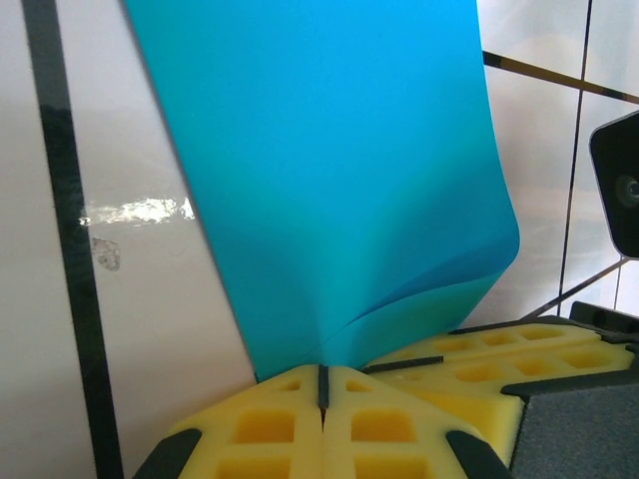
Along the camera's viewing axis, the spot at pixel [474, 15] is 11.4 centimetres out.
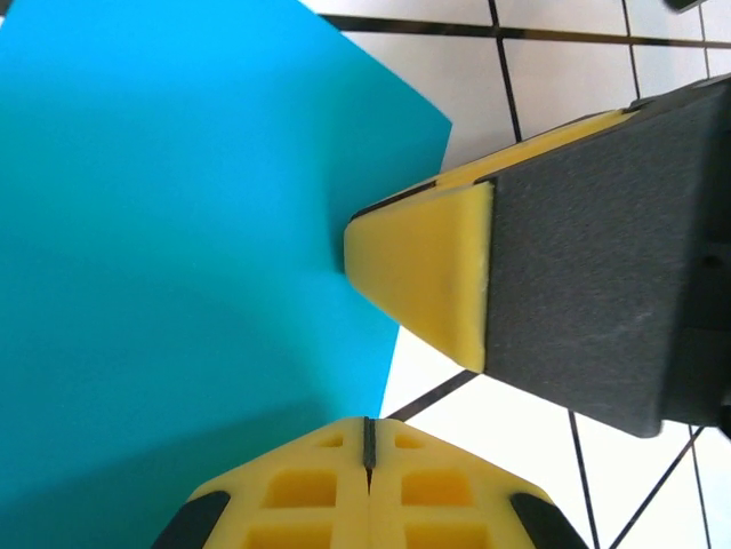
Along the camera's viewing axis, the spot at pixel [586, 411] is 8.1 centimetres out.
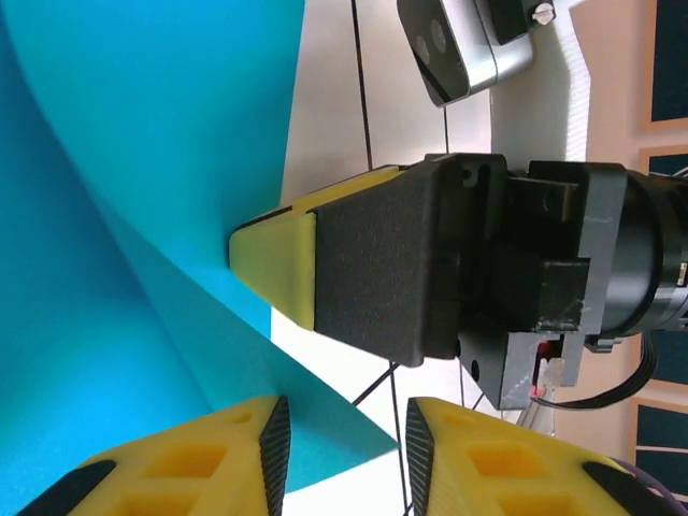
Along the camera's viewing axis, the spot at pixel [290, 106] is 16.6 centimetres out.
